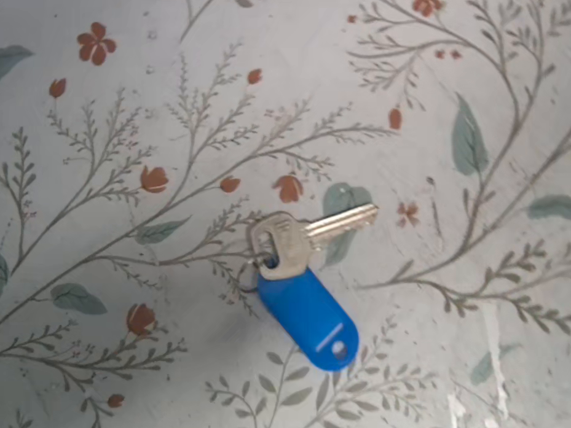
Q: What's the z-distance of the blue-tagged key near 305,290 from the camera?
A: ~16 centimeters
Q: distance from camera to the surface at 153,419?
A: ~16 centimeters
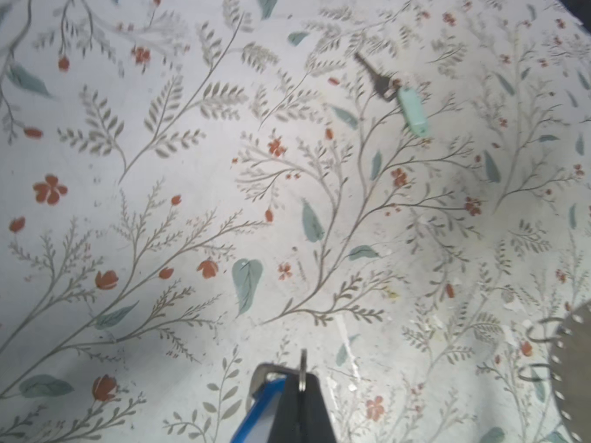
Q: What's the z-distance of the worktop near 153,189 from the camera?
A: ~19 centimeters
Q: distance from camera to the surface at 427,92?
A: ~28 centimeters
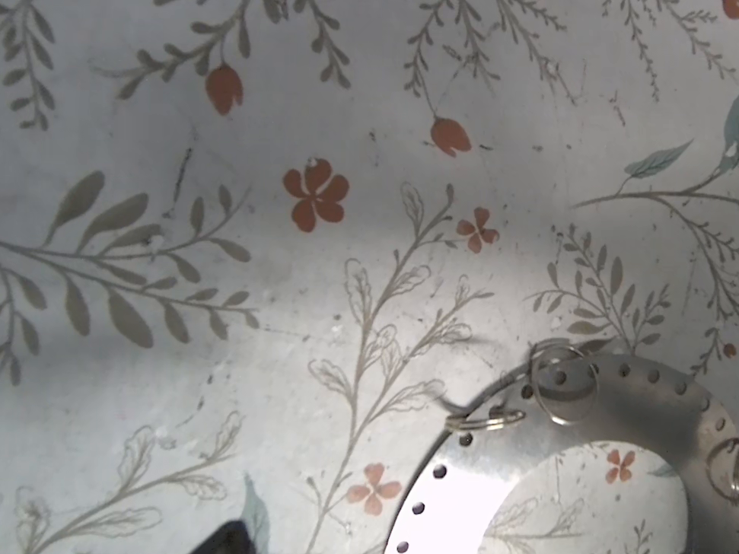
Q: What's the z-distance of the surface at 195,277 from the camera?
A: ~14 centimeters
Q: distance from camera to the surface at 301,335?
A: ~15 centimeters
